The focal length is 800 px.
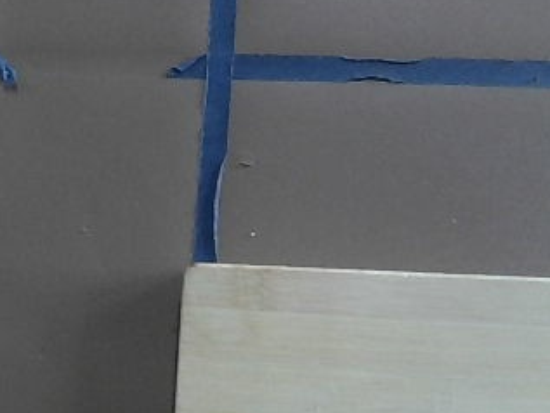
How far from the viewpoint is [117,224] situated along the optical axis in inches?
11.72

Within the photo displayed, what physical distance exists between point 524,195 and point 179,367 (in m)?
0.14

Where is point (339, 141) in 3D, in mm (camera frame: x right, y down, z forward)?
(23, -24, 303)

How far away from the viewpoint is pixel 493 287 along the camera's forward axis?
28.3cm

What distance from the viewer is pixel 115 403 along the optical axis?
0.945 feet

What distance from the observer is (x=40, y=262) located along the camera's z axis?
0.969 ft

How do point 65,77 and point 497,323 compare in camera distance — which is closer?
point 497,323

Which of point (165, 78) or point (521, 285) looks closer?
point (521, 285)

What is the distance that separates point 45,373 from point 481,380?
0.503 ft

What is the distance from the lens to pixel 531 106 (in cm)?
30.6

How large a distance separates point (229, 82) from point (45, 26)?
3.01 inches

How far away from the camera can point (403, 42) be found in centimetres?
30.9

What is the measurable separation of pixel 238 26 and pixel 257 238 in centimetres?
8.2

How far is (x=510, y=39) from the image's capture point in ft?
1.01

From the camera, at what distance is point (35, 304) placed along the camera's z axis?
29.3 centimetres

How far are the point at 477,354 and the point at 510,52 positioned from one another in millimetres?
112

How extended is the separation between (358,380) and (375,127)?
0.305 ft

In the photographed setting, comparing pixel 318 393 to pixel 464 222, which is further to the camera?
pixel 464 222

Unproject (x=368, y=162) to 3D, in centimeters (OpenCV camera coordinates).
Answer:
(3.4, -1.6, 30.2)

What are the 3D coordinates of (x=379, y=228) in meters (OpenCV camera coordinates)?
(0.037, 0.008, 0.298)

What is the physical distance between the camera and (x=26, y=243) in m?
0.30
